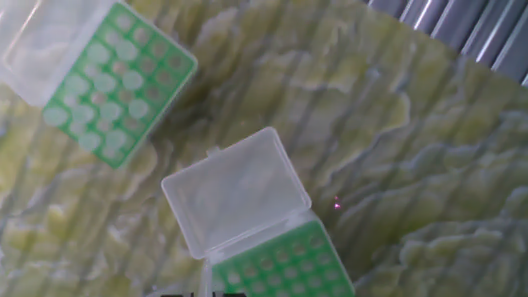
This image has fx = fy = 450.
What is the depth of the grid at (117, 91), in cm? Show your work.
Physical size ≈ 12.2 cm
Edge pixels: (80, 145), (159, 31)
Apparent size = √((159 - 80)² + (145 - 31)²) = 139 px
Distance = focal length · physical size / apparent size = 450 · 12.2 / 139 = 39.5 cm
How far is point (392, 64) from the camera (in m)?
0.509
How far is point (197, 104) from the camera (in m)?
0.528
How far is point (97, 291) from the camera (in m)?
0.586
